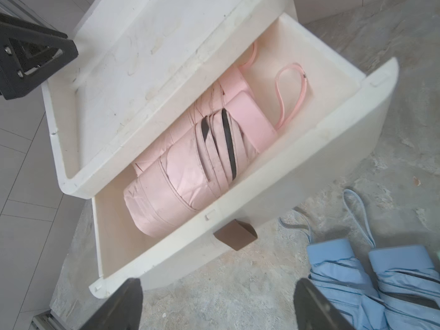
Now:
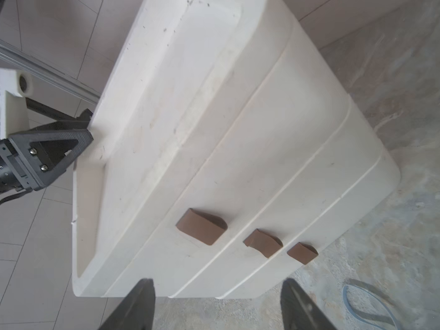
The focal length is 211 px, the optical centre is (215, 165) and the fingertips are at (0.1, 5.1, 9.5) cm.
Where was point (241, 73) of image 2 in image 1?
[256, 18]
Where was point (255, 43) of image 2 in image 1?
out of view
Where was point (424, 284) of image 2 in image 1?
[327, 202]
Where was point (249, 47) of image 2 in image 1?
[265, 0]
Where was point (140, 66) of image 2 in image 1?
out of view
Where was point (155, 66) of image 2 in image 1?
out of view
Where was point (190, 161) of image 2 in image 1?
[204, 78]
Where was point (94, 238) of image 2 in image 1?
[77, 151]
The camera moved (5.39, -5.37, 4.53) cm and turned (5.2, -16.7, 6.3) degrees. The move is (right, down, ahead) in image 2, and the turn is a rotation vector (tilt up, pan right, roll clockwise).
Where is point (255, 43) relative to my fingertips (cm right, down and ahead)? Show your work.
Match in image 1: out of view, so can't triangulate
Depth ≈ 9.7 cm
Right of the camera ≈ 1.8 cm
Down from the camera ≈ -5.2 cm
From the fingertips = (right, down, depth) − fingertips = (1.8, -5.2, 9.7) − (0.1, 5.1, 9.5) = (1.7, -10.3, 0.2) cm
Between the fingers? no
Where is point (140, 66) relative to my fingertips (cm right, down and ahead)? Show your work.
Match in image 1: out of view, so can't triangulate
Depth ≈ 25.7 cm
Right of the camera ≈ -9.1 cm
Down from the camera ≈ -11.2 cm
From the fingertips = (right, down, depth) − fingertips = (-9.1, -11.2, 25.7) − (0.1, 5.1, 9.5) = (-9.2, -16.3, 16.2) cm
Between the fingers? no
